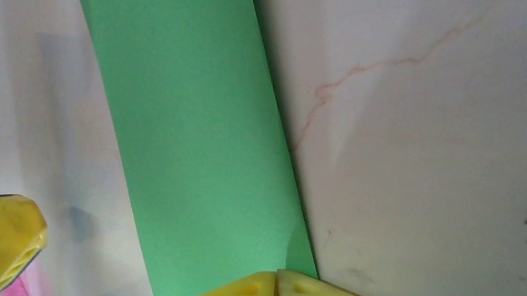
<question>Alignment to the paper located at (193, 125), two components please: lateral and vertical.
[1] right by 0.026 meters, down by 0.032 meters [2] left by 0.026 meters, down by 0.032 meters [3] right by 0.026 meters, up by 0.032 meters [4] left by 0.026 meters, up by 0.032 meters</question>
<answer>4</answer>
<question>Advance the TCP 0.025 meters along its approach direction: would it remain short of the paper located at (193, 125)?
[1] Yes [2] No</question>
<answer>1</answer>
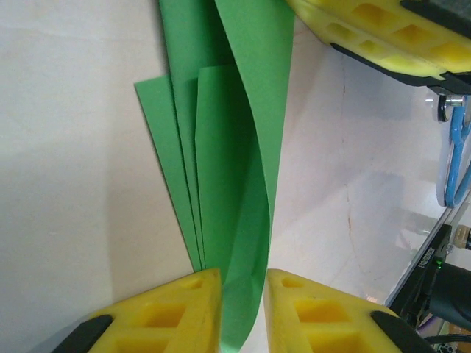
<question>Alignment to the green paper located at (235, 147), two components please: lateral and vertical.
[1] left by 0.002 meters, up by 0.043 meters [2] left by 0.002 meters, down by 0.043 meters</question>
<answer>1</answer>
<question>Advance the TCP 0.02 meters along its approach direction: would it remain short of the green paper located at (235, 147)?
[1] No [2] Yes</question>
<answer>1</answer>
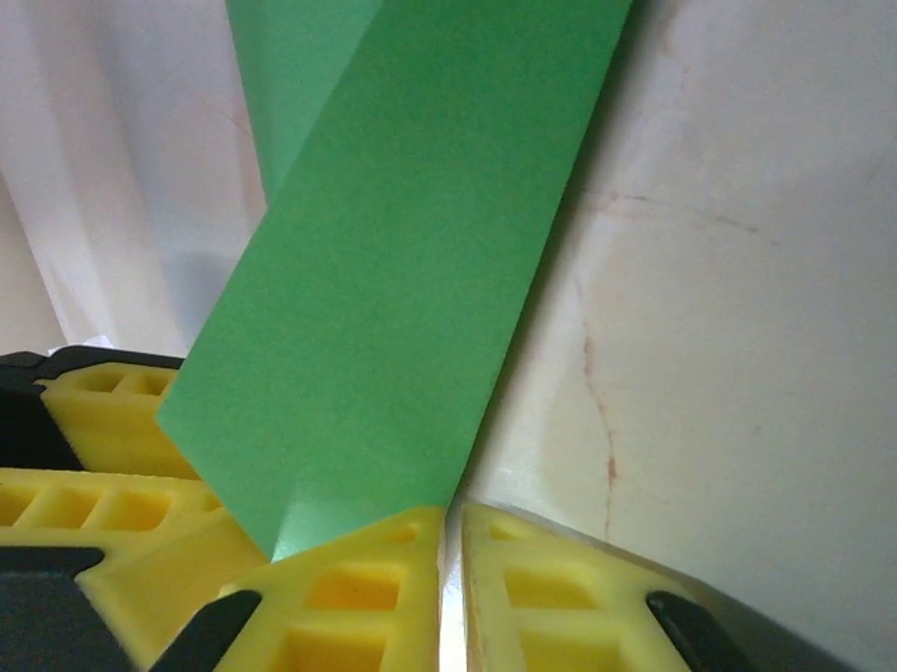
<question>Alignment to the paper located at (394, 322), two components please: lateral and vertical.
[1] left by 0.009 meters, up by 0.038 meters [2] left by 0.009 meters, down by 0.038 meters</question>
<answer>1</answer>
